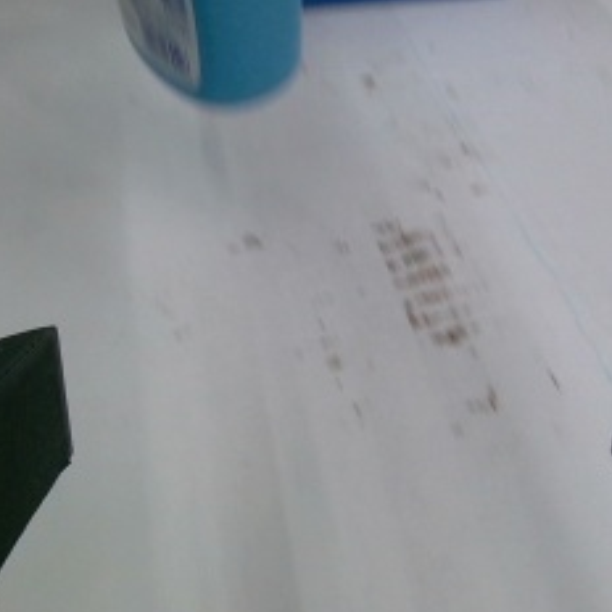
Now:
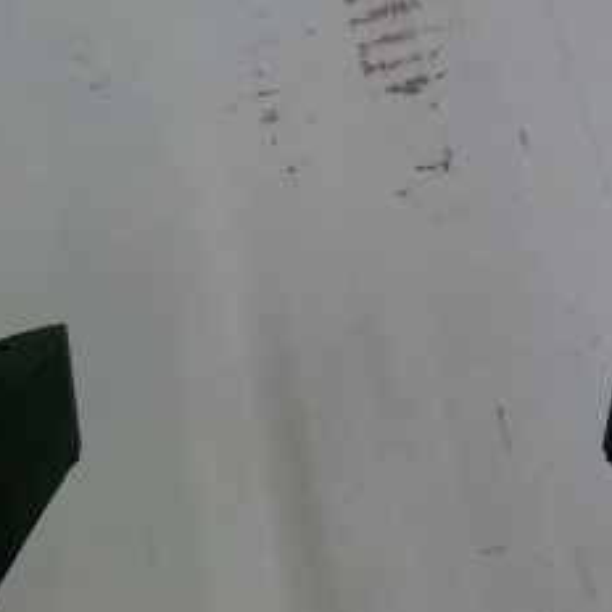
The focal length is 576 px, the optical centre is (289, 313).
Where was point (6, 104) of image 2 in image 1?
[96, 346]
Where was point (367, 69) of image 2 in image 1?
[413, 321]
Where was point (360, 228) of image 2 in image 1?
[423, 462]
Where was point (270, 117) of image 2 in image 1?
[333, 359]
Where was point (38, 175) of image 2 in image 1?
[121, 411]
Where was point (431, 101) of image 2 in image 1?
[471, 350]
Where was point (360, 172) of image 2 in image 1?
[417, 411]
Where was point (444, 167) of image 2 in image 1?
[492, 409]
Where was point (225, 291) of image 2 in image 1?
[301, 526]
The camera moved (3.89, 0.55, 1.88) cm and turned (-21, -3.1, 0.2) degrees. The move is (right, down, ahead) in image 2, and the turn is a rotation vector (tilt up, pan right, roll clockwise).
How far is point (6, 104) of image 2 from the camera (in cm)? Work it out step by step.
In image 1: (96, 346)
Lens distortion: small
Without the rotation = (96, 346) rotated by (21, 3.1, -0.2) degrees = (122, 131)
Parallax in x = 122 - 6 = 116 px
Pixels from centre = 122 - 289 = -167 px
Depth = (focal length * move right - pixels from centre * move ahead) / parallax = (576 * 3.89 - (-167) * 1.88) / 116 = (2240.64 - (-313.96)) / 116 = 2554.6 / 116 = 22.0 cm
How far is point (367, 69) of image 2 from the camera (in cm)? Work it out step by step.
In image 1: (413, 321)
Lens distortion: small
Without the rotation = (413, 321) rotated by (21, 3.1, -0.2) degrees = (455, 99)
Parallax in x = 455 - 367 = 88 px
Pixels from centre = 455 - 289 = 166 px
Depth = (focal length * move right - pixels from centre * move ahead) / parallax = (576 * 3.89 - 166 * 1.88) / 88 = (2240.64 - 312.08) / 88 = 1928.56 / 88 = 21.9 cm
